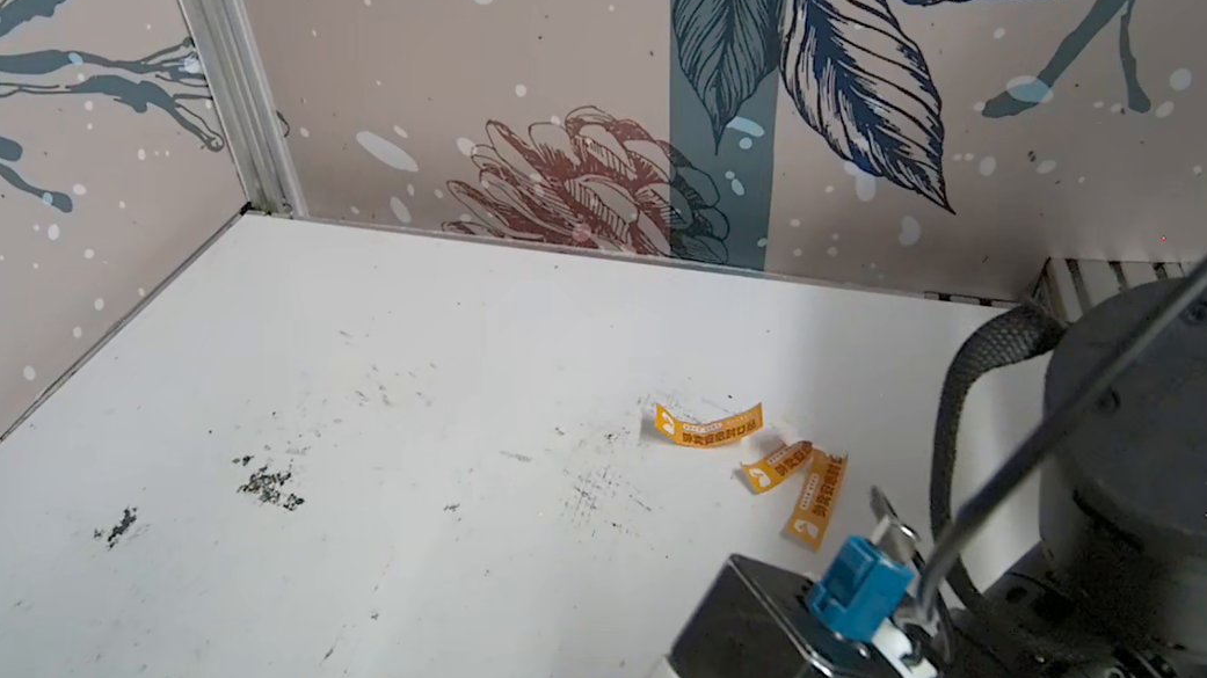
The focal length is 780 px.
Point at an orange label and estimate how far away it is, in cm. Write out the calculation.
Location: (828, 471)
Edge pixels: (802, 540), (832, 457)
Apparent size = sqrt((832 - 802)**2 + (540 - 457)**2) = 88 px
True size ~ 5.5 cm
Distance = focal length * true size / apparent size = 780 * 5.5 / 88 = 48.8 cm
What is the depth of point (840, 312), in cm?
59.5
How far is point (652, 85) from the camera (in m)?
0.628
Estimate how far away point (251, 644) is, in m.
0.428
